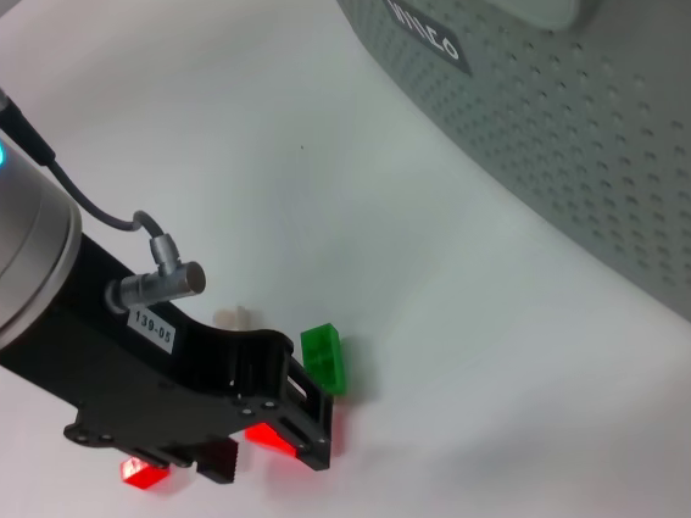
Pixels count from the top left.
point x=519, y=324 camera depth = 30.9 cm.
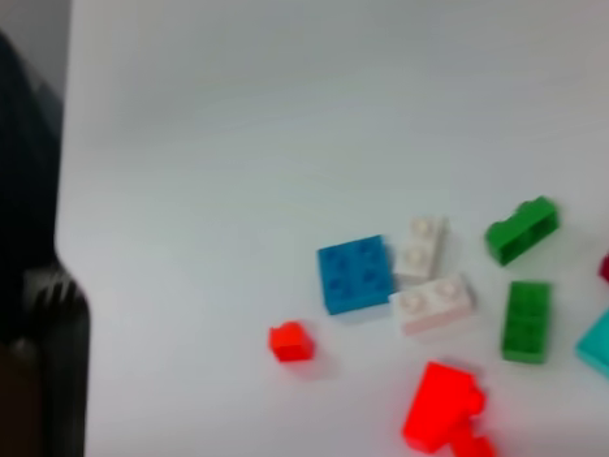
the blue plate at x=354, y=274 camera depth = 35.2 cm.
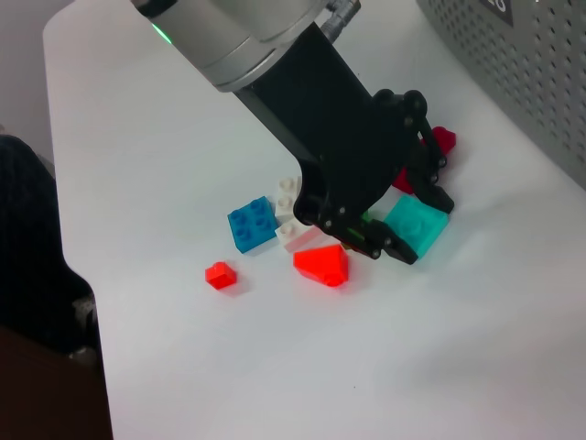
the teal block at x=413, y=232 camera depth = 33.0 cm.
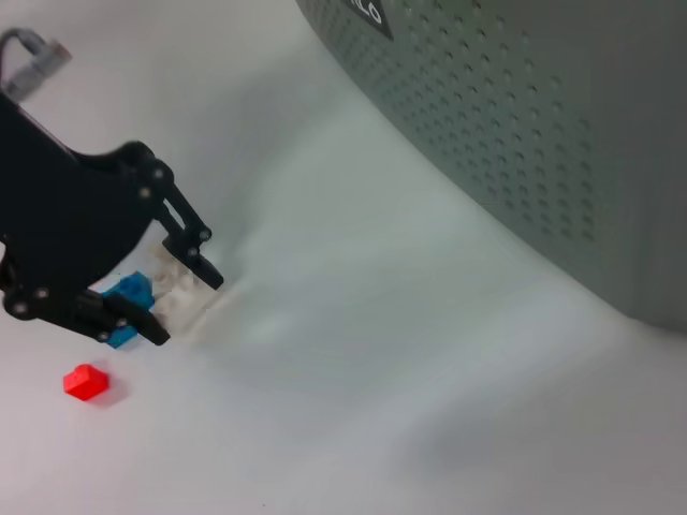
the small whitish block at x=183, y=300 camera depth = 34.3 cm.
